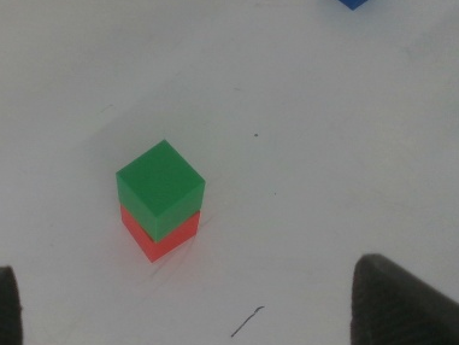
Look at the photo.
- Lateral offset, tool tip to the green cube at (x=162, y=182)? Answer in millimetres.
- Left: 11 mm.
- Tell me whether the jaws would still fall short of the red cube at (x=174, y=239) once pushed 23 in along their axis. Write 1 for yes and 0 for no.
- 0
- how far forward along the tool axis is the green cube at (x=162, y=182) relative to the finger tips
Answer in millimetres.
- ~283 mm.
